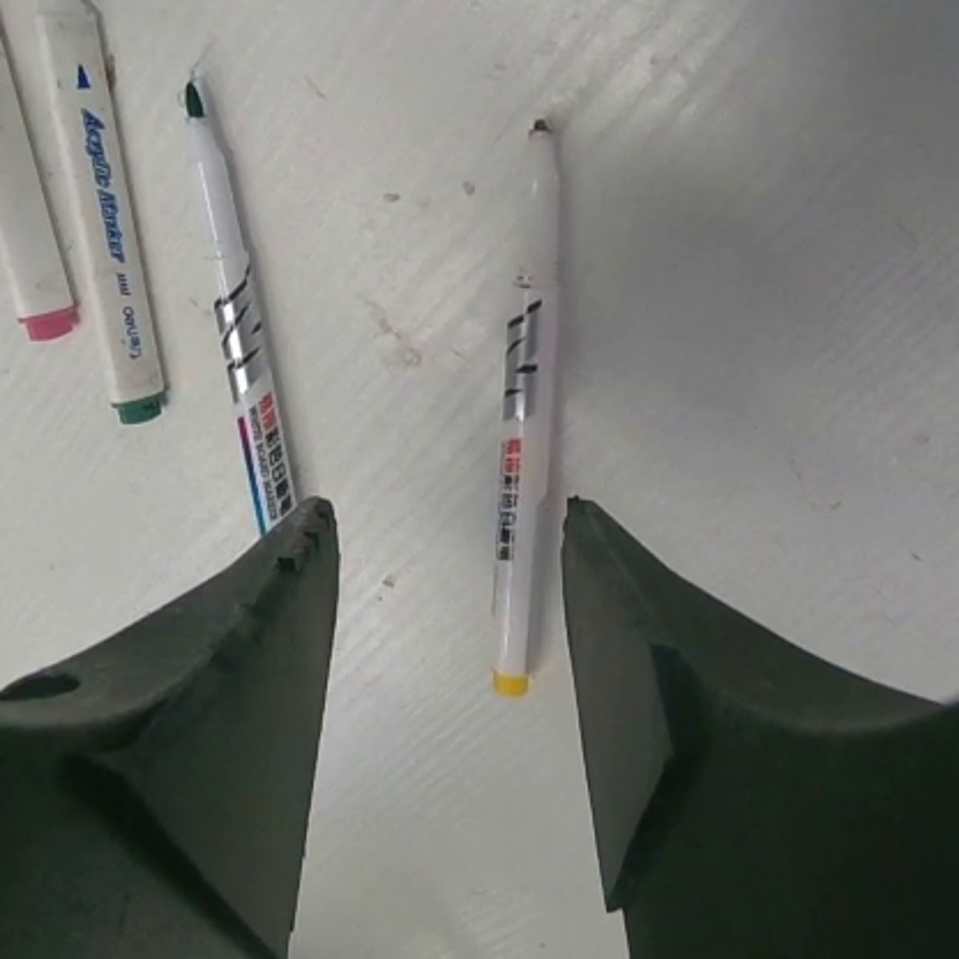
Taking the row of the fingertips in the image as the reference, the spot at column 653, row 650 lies below it.
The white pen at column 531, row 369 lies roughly 5 centimeters from the fingertips.
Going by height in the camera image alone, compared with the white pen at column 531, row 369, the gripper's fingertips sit lower.
